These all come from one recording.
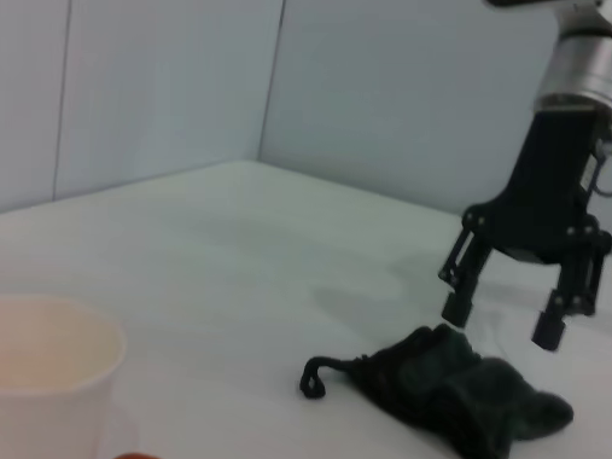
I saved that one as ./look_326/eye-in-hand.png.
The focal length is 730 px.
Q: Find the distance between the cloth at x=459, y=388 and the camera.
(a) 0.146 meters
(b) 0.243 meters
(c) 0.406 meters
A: c
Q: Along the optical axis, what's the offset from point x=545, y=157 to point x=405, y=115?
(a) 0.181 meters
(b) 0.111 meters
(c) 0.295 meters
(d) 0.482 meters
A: d
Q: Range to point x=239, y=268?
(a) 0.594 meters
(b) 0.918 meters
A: a
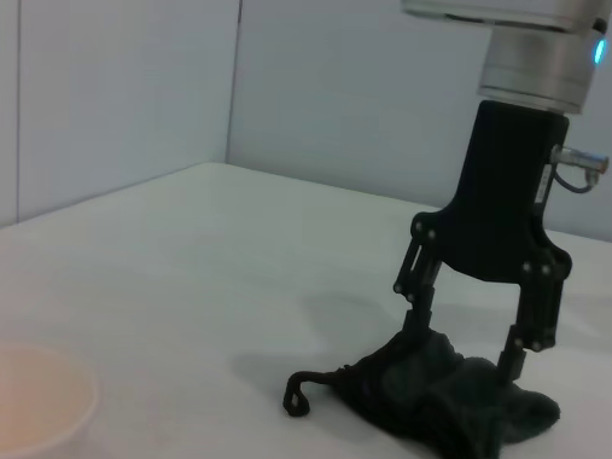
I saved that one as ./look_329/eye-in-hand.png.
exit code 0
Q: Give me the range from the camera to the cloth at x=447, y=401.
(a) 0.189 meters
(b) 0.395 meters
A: b
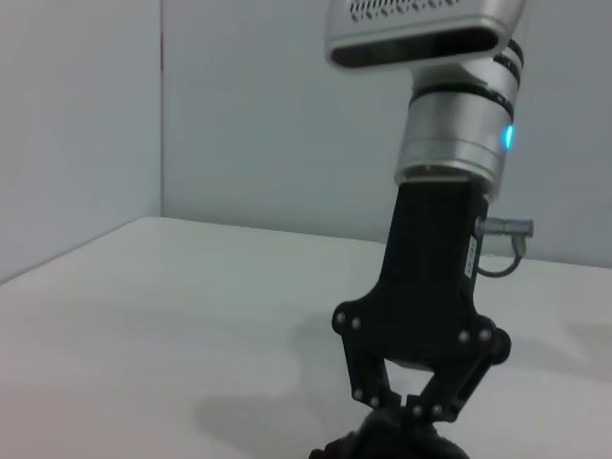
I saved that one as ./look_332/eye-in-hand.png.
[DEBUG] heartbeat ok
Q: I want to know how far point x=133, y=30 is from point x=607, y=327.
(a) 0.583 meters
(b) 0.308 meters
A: a
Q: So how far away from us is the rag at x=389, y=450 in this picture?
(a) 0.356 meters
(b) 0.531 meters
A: a
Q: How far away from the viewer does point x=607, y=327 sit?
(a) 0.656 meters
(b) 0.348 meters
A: a
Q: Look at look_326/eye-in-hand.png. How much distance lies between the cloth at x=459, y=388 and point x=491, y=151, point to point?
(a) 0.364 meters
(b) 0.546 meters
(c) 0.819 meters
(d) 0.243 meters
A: b
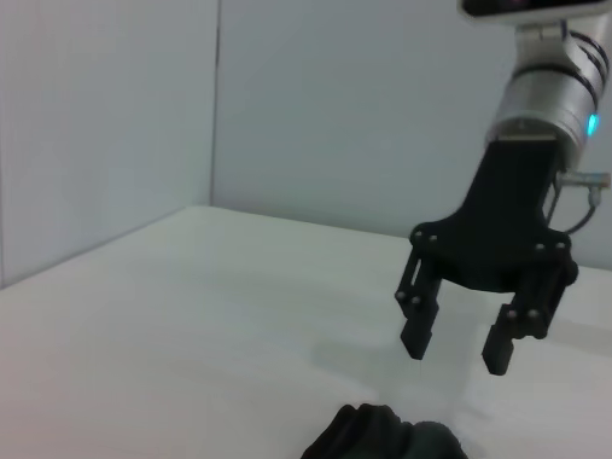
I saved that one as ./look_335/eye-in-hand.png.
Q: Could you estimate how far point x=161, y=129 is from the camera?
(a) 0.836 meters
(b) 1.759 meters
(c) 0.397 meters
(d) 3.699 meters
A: a
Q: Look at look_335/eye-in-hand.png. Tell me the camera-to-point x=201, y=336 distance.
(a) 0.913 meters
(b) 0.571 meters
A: b
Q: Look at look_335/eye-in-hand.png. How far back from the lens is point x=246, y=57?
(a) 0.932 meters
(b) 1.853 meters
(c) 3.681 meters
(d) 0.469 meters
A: a
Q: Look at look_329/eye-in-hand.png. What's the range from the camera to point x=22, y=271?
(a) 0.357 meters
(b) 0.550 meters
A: b
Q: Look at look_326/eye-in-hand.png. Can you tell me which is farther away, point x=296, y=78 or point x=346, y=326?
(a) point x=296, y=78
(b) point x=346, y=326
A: a
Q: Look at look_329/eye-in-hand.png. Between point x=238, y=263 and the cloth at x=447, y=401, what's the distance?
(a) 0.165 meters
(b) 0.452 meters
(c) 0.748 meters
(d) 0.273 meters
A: d
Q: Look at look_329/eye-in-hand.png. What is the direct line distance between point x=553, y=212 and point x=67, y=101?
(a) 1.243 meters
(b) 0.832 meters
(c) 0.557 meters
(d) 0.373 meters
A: c
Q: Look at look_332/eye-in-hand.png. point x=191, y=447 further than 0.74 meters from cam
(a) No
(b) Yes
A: a
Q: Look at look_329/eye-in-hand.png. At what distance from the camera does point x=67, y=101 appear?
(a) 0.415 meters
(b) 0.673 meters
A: b
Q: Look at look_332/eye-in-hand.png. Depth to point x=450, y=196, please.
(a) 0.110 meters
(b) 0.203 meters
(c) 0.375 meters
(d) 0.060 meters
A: c
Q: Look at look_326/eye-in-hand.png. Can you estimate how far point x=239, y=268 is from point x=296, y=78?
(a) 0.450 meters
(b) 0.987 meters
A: a
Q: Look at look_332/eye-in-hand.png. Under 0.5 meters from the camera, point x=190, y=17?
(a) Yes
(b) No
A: b
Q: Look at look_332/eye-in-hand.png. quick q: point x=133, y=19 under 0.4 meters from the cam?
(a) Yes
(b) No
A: b
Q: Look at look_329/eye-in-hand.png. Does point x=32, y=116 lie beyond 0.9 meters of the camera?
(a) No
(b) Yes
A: a
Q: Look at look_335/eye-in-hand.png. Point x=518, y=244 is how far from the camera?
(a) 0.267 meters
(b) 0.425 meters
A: b
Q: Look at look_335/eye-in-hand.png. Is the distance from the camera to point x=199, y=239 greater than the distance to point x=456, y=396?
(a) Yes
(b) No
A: a
